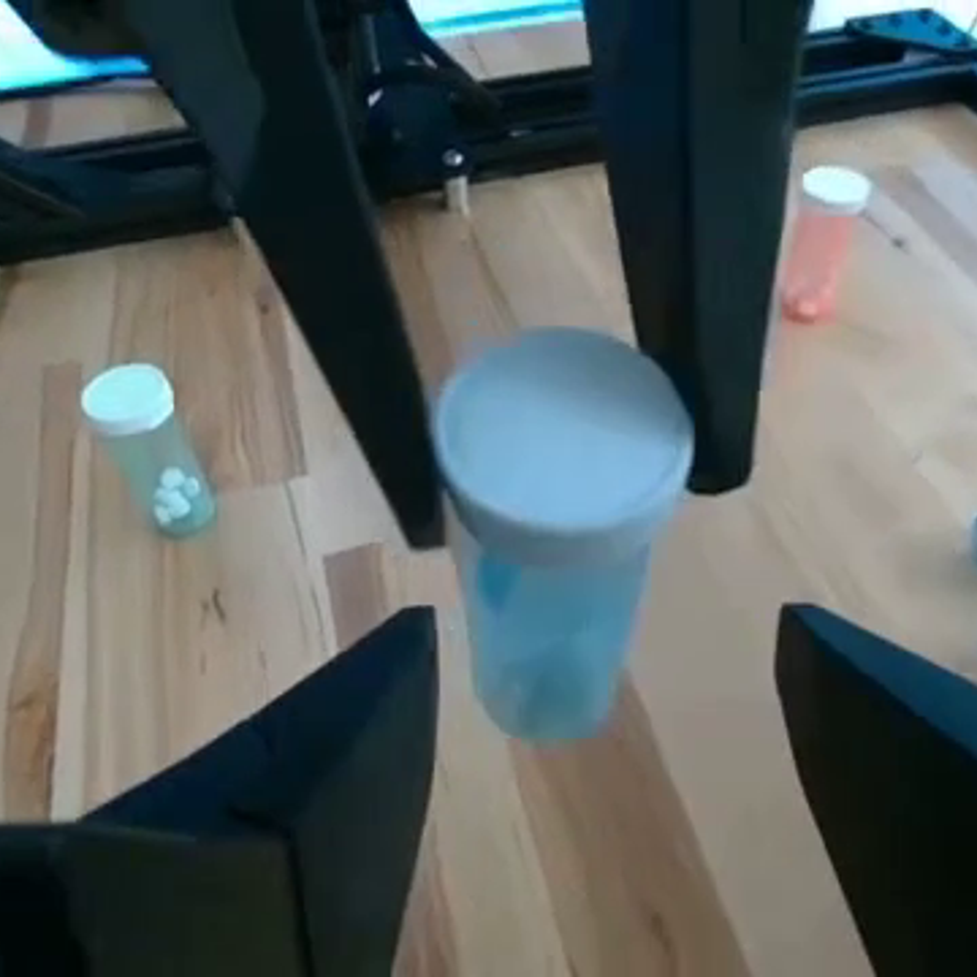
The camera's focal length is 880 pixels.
If the photo were flipped horizontally, which side would the green-tinted bottle at pixel (142, 446) be on, right or left?
Answer:
right
If the arm drove the camera straight at either of the blue bottle at pixel (554, 530) or the green-tinted bottle at pixel (142, 446) at the same speed, which would leave less time to stop before impact?
Answer:
the blue bottle
